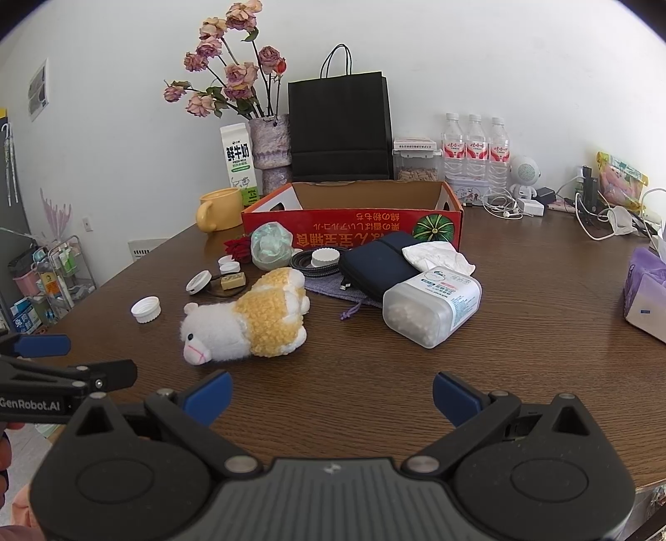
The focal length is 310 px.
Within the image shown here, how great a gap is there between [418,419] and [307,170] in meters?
0.71

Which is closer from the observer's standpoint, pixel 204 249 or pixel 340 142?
pixel 204 249

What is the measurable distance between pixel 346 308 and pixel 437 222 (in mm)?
182

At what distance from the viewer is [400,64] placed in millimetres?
631

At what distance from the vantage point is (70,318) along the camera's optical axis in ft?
1.22

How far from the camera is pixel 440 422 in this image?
202 millimetres

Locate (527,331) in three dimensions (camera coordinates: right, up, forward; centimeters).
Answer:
(19.7, -3.2, 27.1)

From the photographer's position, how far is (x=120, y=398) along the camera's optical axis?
0.23 m

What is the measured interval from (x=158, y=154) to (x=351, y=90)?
80.3cm

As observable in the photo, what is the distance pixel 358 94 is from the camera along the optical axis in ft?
2.04

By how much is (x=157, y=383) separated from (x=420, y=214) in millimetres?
373

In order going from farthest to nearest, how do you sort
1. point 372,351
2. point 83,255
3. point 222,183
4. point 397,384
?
point 83,255 > point 222,183 > point 372,351 > point 397,384

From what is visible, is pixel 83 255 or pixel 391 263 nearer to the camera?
pixel 391 263

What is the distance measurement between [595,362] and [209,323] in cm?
36.6

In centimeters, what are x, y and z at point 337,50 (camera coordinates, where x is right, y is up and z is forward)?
(0.8, 67.8, 64.1)

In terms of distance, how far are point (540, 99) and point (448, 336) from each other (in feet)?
2.55

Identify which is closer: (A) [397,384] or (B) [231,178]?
(A) [397,384]

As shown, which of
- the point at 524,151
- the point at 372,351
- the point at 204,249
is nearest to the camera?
the point at 372,351

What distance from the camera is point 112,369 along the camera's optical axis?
149mm

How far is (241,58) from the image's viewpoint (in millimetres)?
711

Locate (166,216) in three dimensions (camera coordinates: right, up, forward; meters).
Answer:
(-0.691, 0.346, 1.108)

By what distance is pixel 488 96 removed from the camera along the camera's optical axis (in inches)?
23.96

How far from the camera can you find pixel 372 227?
16.67 inches
